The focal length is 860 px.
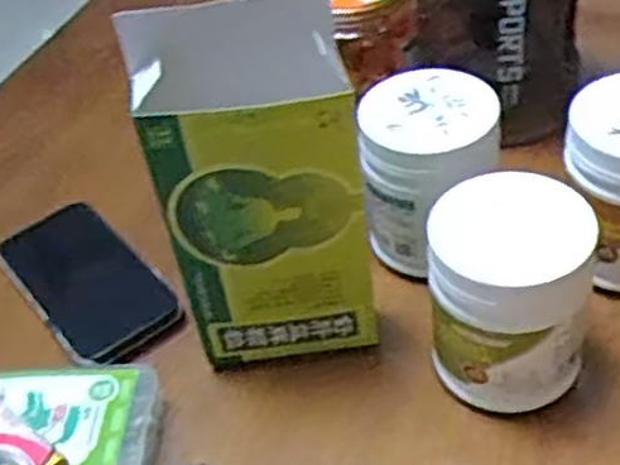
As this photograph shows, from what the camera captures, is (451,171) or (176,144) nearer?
(176,144)

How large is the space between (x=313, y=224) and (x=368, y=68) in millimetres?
277

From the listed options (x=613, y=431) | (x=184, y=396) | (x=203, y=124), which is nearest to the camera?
(x=203, y=124)

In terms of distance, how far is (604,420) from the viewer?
19.88 inches

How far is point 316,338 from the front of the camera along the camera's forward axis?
0.548 m

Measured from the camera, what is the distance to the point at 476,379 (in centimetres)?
49.7

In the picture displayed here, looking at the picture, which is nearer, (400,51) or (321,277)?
(321,277)

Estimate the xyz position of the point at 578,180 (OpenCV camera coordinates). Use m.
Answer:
(0.169, -0.033, 0.542)

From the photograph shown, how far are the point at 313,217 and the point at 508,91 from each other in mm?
257

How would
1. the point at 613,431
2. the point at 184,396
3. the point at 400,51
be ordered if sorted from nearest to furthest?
the point at 613,431, the point at 184,396, the point at 400,51

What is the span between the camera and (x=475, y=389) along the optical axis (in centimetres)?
50.7

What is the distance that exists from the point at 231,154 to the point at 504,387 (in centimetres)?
20.4

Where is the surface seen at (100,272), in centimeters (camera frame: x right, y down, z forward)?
(-15.1, 2.9, 61.9)

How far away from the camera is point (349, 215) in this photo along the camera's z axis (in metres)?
0.477

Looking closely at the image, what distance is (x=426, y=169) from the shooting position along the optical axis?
1.746ft

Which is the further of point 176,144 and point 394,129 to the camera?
point 394,129

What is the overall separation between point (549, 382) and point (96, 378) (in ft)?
0.886

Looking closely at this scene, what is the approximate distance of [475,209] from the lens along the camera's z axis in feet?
1.580

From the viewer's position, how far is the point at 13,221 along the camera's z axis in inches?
30.17

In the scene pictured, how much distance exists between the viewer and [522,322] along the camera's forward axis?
455mm

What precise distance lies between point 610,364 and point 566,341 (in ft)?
0.252

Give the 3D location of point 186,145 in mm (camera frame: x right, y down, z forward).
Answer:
(-63, -44, 438)

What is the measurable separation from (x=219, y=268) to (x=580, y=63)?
1.225 feet
